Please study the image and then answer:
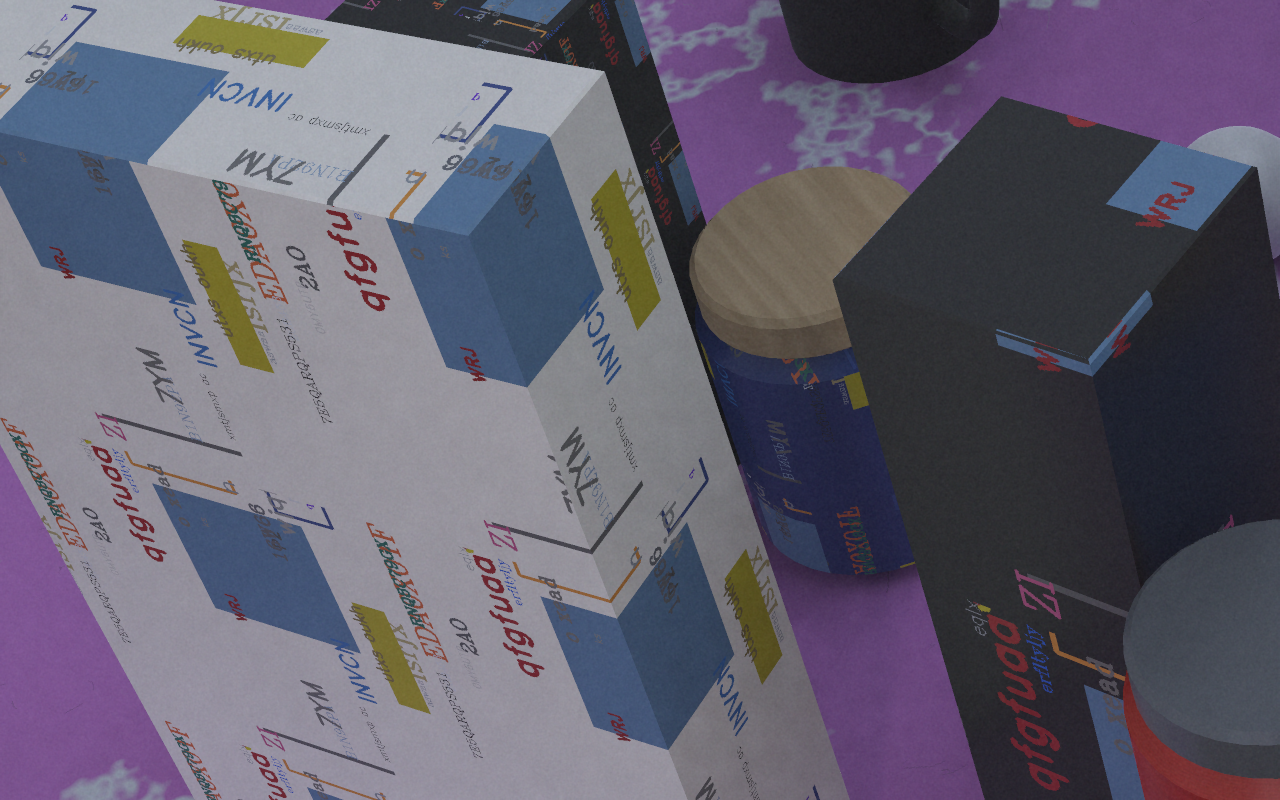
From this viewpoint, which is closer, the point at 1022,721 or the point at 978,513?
the point at 978,513

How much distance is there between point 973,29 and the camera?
41.82 inches

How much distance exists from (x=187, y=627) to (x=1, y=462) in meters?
0.245

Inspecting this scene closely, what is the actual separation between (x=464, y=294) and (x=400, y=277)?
0.017 meters

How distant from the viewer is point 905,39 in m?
1.091

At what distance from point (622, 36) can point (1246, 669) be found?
0.282 metres

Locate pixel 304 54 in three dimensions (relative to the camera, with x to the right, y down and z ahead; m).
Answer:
(-0.074, -0.076, 0.716)

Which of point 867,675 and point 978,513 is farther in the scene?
point 867,675

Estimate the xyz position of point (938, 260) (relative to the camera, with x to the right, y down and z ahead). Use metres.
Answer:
(0.066, -0.031, 0.725)

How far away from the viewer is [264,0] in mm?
1237

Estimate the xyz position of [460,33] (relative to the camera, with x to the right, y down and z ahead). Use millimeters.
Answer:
(-48, -98, 873)

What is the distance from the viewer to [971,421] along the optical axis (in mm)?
734

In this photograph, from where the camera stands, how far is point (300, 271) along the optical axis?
70.0 centimetres

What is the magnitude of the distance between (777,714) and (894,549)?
0.435 ft

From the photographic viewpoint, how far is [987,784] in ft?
2.778

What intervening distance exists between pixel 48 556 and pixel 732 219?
0.886 feet

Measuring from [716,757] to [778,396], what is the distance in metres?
0.138

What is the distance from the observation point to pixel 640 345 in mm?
718

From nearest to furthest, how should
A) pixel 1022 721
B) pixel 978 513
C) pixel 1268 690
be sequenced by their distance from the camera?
pixel 1268 690
pixel 978 513
pixel 1022 721

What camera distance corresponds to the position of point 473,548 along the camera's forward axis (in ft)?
2.444

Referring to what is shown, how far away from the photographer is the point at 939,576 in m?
0.790

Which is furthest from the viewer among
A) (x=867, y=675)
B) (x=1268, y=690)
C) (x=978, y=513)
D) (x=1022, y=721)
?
(x=867, y=675)

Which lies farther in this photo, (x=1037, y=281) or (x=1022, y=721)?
(x=1022, y=721)
